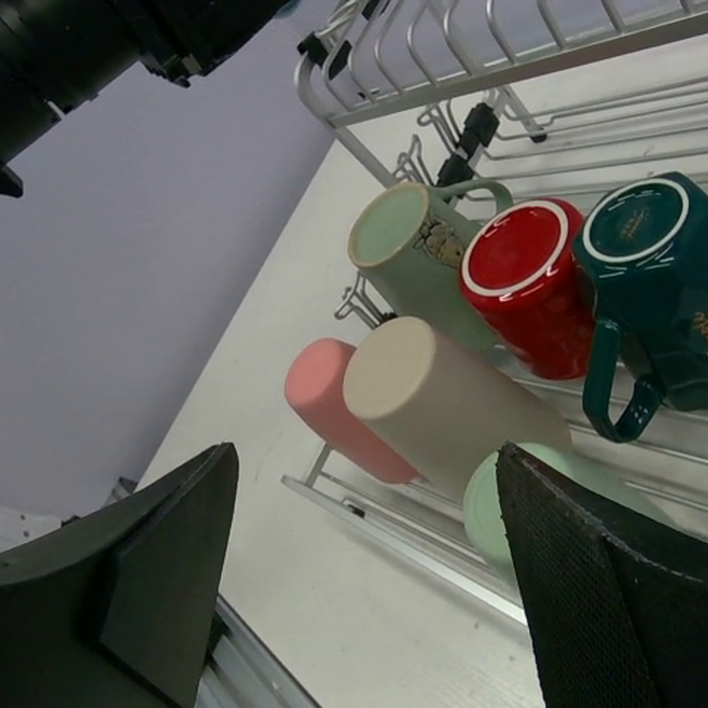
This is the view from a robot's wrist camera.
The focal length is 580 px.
Input: If the gripper always grabs whichever remaining object is closest to the camera, would it grab the dark teal cup at (x=691, y=306) later than the pink cup at (x=317, y=372)?
Output: no
Input: After a 180-degree roll of the camera about its lens axis, is the pink cup at (x=317, y=372) pictured to the right or left of the dark teal cup at (x=691, y=306)?
Output: right
Input: Trading the positions of the dark teal cup at (x=691, y=306) and the mint green cup at (x=409, y=242), which of them, the mint green cup at (x=409, y=242) or the dark teal cup at (x=691, y=306), moves to the right?
Output: the mint green cup
Input: Someone says the dark teal cup at (x=691, y=306) is nearer to the camera than the mint green cup at (x=409, y=242). Are they right?
Output: yes
Input: Should someone who says the red cup at (x=516, y=272) appears left of the gripper in the wrist camera view be corrected?
Output: yes
Input: If the wrist camera were aimed at the red cup at (x=516, y=272), which way should it pan to aim at the pink cup at (x=317, y=372), left or right?
Output: left
